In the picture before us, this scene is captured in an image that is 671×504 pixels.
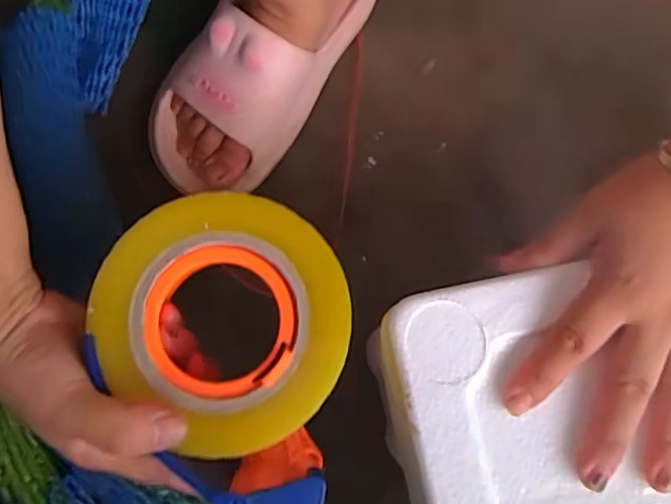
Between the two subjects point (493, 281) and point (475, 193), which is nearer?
point (493, 281)

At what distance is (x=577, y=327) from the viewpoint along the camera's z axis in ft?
0.978

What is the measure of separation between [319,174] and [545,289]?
0.240m

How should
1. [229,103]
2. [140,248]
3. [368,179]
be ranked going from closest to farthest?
[140,248], [229,103], [368,179]

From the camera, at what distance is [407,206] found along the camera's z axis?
0.501m

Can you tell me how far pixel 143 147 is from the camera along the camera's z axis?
1.721 feet

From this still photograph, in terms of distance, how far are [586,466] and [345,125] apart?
0.323 metres

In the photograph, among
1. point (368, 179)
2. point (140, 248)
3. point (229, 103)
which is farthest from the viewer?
point (368, 179)

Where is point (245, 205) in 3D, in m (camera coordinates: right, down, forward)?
(-0.046, -0.024, 0.316)

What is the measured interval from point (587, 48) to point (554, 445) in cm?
38.1

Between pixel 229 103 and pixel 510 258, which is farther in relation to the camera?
pixel 229 103

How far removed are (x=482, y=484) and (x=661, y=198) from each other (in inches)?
6.25

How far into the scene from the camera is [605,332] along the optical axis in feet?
0.967

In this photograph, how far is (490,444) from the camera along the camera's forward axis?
0.302 m

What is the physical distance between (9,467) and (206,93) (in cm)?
29.1

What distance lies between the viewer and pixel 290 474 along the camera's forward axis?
1.122 feet

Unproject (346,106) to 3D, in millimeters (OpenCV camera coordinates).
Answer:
(9, -124, 521)

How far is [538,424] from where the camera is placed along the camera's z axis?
306 mm

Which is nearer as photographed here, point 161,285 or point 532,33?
point 161,285

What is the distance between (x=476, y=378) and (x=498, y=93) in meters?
0.304

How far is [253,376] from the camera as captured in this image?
309 millimetres

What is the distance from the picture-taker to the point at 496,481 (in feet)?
0.979

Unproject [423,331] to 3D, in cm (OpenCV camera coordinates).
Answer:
(4.4, 3.9, 31.0)
